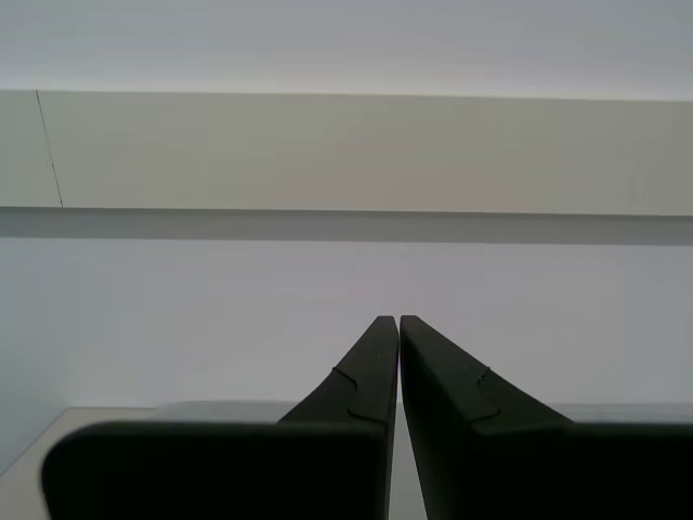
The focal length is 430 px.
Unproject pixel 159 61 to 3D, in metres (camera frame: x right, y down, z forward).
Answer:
(-0.203, -0.211, 0.438)

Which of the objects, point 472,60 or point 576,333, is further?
point 576,333

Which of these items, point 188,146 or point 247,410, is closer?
point 188,146

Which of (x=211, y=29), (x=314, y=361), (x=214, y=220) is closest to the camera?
(x=211, y=29)

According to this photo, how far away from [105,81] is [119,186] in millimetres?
111

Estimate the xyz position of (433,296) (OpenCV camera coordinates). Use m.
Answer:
(0.100, 0.042, 0.542)

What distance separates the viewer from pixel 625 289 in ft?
1.766

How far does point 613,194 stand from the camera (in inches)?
17.80

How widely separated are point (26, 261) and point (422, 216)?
0.495 metres

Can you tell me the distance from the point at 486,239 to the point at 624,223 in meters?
0.167

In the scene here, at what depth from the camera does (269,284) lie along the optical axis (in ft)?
1.760

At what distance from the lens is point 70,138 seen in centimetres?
43.3

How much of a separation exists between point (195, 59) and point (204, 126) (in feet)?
0.245

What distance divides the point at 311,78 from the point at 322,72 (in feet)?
0.043

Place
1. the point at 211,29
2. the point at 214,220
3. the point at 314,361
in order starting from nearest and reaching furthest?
the point at 211,29
the point at 214,220
the point at 314,361

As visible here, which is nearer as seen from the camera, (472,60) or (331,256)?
(472,60)

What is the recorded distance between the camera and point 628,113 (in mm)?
425

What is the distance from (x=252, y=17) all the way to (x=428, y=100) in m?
0.196

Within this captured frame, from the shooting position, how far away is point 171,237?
516 millimetres

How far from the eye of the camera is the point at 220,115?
426 millimetres

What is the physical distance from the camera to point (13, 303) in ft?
1.785

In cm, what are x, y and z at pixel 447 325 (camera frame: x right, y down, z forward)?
(12.1, 8.1, 55.5)

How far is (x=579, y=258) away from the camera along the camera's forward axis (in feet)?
1.723
